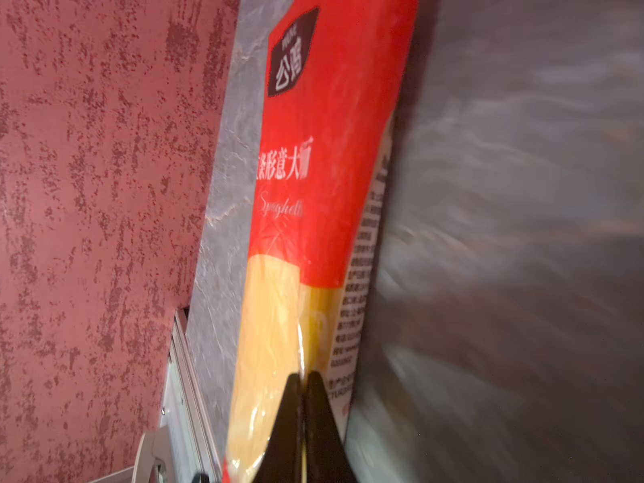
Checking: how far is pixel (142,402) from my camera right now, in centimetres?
39.7
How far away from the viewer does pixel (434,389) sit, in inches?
3.6
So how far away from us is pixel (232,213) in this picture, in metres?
0.226
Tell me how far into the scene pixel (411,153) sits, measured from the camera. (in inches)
3.9
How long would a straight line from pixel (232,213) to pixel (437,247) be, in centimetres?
17.8
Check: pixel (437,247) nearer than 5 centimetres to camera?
nope
